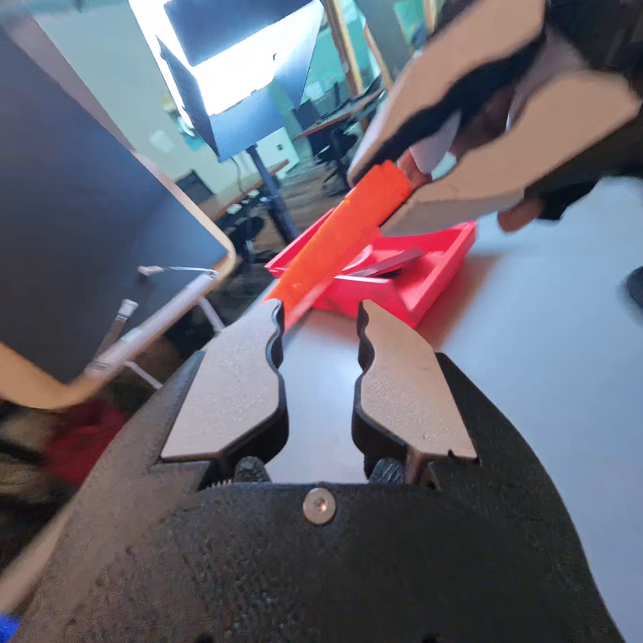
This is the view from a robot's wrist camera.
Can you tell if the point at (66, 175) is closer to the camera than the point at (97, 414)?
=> yep
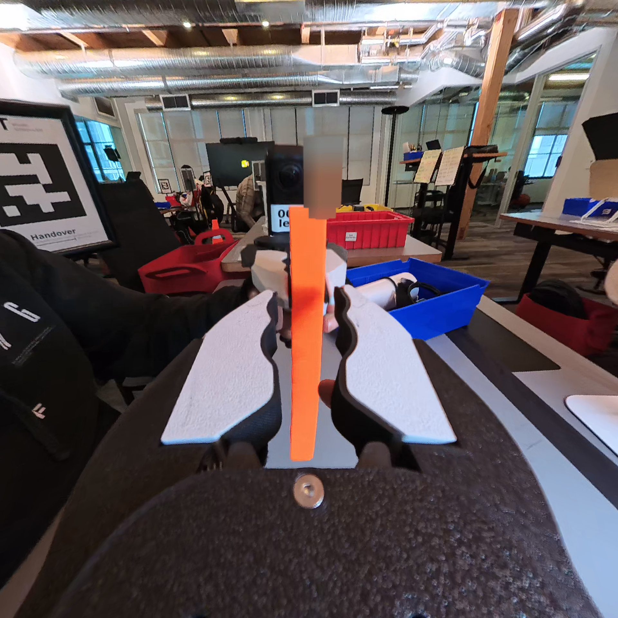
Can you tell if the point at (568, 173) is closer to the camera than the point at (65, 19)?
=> nope
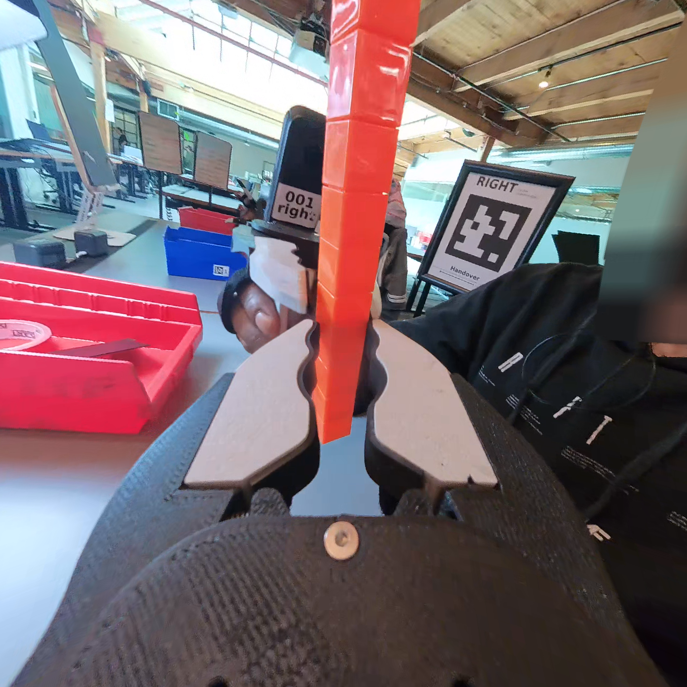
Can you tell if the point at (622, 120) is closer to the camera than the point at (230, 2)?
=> nope
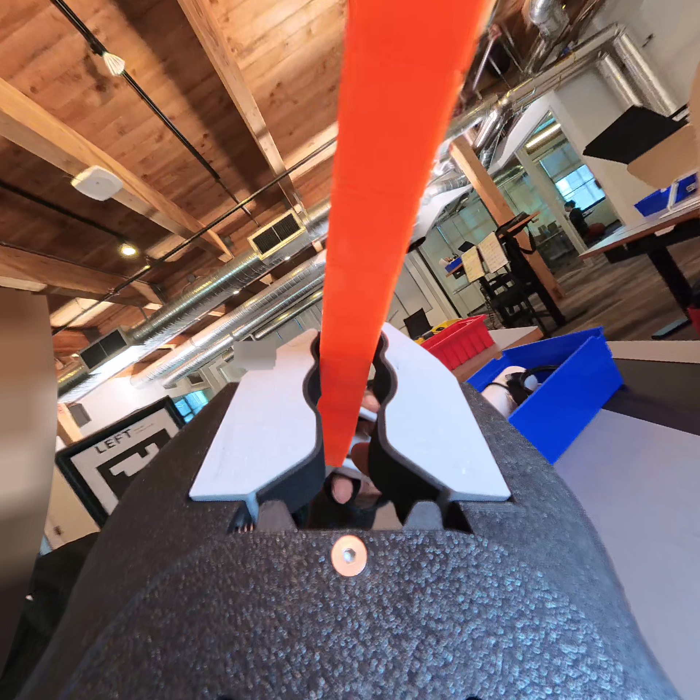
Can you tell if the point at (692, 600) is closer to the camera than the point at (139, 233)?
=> yep
